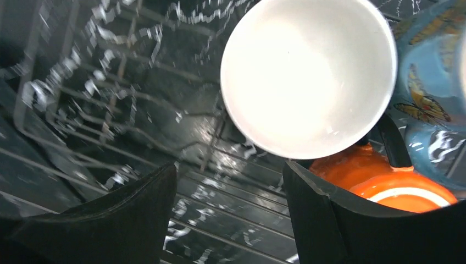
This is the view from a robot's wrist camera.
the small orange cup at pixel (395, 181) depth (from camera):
14 cm
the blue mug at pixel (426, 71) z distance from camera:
13 cm
